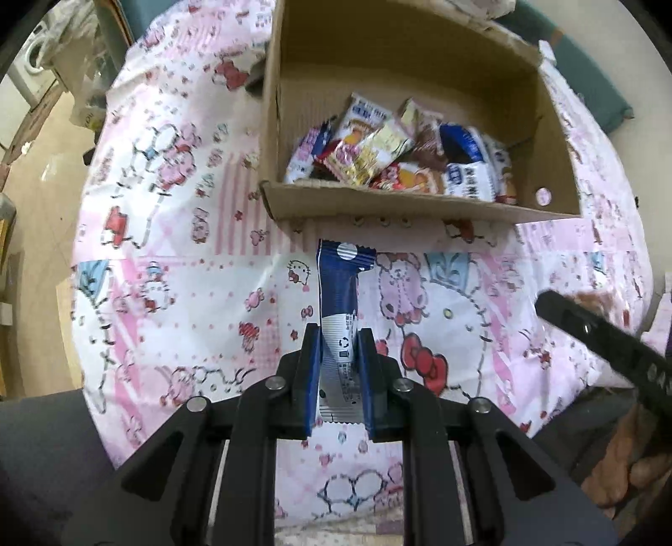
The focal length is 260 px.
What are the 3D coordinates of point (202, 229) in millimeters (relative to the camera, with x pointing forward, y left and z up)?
(181, 105, 31)

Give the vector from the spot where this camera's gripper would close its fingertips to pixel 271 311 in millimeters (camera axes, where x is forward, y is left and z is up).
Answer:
(50, 47, 4)

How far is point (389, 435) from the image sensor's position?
2.53 inches

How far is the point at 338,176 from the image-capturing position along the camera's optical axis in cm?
17.1

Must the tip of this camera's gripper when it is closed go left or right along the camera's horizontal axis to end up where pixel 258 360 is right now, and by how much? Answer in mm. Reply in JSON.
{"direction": "left", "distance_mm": 56}

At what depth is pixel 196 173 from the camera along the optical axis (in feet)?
0.629

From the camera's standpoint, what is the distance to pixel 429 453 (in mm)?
48

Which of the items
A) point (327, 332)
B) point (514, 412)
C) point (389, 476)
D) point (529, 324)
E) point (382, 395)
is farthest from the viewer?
point (529, 324)

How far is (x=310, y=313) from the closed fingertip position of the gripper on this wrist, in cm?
5.9

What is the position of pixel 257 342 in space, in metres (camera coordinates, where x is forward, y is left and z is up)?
(0.173, 0.057, -0.052)

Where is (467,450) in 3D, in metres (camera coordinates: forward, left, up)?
(0.055, -0.038, -0.053)

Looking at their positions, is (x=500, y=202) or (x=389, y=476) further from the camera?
(x=500, y=202)

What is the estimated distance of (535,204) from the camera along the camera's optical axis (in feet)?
0.730

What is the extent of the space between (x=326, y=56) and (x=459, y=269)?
0.816ft

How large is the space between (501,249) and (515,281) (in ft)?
0.124

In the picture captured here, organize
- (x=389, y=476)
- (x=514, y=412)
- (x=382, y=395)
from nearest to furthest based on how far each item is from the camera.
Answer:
(x=382, y=395) < (x=389, y=476) < (x=514, y=412)

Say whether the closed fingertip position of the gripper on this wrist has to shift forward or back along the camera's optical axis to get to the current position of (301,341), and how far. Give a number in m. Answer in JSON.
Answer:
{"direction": "forward", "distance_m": 0.049}

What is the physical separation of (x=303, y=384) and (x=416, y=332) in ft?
0.465

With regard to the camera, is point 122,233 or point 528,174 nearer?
point 122,233

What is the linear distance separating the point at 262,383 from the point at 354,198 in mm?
102

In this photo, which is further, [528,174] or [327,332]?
[528,174]

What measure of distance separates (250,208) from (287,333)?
0.335ft

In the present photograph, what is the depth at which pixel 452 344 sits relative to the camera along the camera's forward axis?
0.658 feet

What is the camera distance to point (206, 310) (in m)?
0.171

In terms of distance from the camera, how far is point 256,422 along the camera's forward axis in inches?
2.34

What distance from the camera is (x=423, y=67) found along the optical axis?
208 millimetres

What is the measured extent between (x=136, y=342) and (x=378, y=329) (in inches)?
7.58
